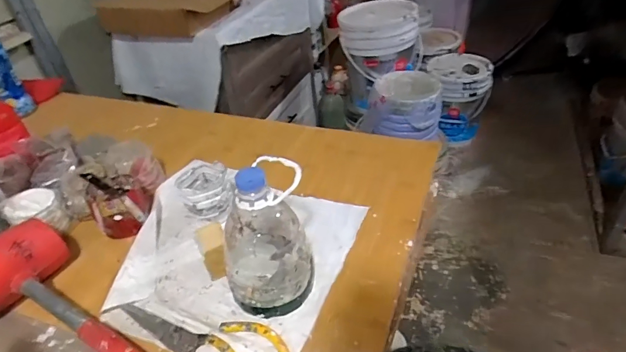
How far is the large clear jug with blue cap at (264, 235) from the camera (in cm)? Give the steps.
Edges: (258, 157), (278, 316)
Physical size: about 18.2 cm
Size in pixels = sqrt((278 - 258)^2 + (316 - 157)^2) = 160 px
Focal length: about 420 px
Distance = focal length * physical size / size in pixels = 420 * 18.2 / 160 = 47.8 cm
